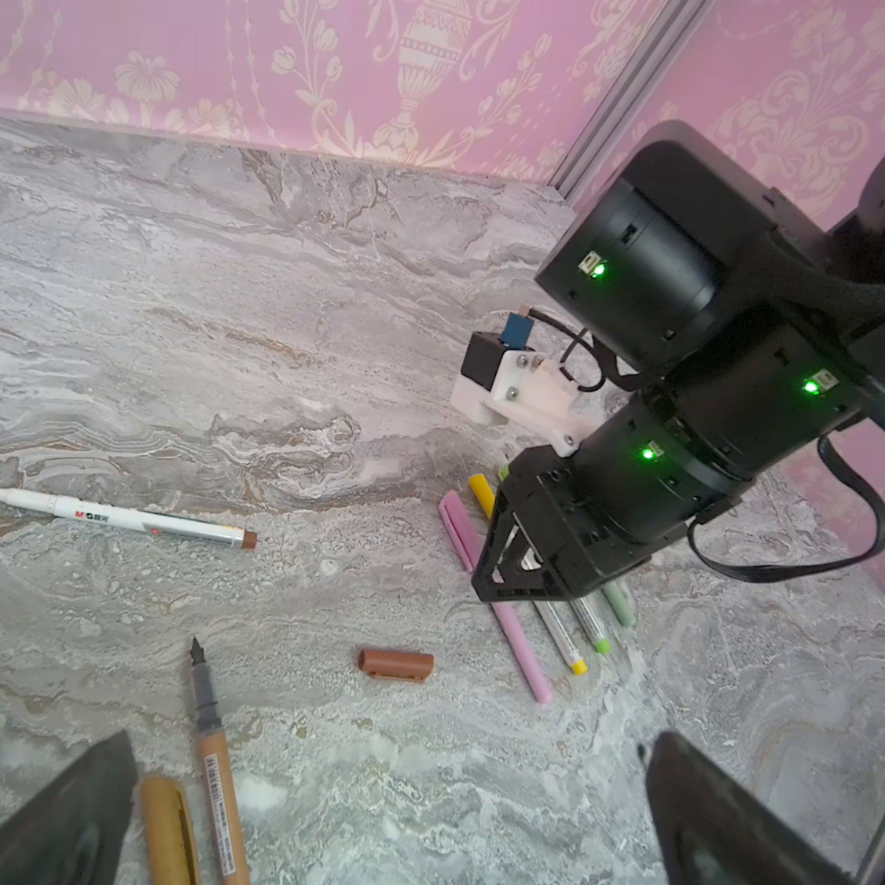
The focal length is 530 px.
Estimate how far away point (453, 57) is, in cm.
57.6
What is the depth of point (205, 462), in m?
0.32
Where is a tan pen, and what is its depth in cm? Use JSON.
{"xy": [210, 726], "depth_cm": 24.0}
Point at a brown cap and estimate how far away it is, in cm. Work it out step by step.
Location: (388, 663)
Edge pixels: (358, 661), (433, 668)
Span in pixels = √((433 − 358)² + (668 − 661)²) = 75 px
True span ≈ 4.3 cm
Distance = focal length × true span / span in pixels = 530 × 4.3 / 75 = 30.4 cm
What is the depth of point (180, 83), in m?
0.47
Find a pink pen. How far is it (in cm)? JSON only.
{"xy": [451, 510], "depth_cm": 36.9}
